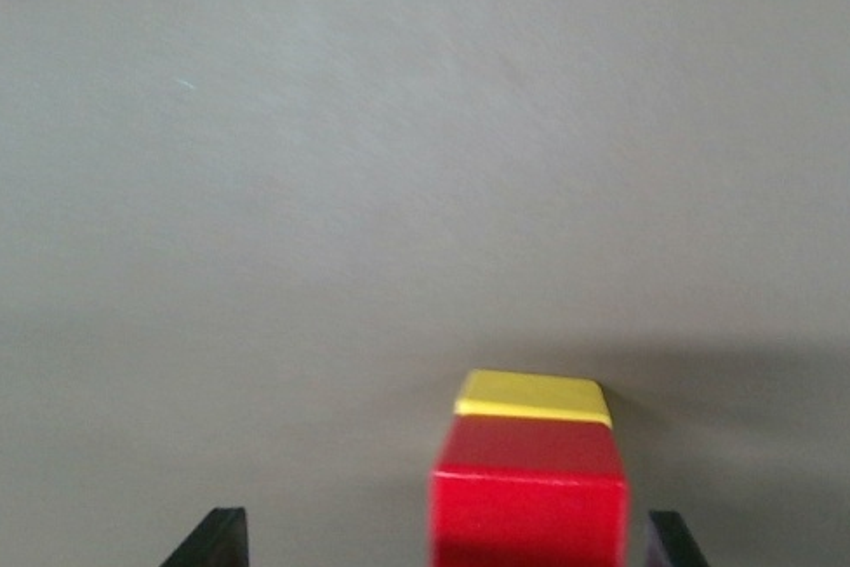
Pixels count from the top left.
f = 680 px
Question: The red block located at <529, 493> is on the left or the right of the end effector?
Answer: right

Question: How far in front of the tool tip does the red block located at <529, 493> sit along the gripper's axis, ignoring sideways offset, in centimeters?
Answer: 1.1 cm

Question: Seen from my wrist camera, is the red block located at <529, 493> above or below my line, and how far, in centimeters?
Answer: up by 0.4 cm

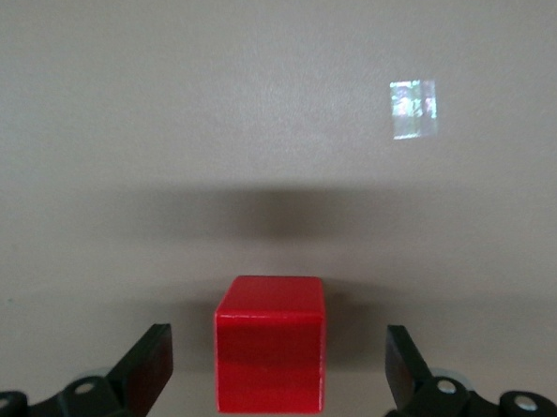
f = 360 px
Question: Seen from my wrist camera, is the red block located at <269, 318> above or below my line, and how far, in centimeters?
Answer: up by 1.0 cm

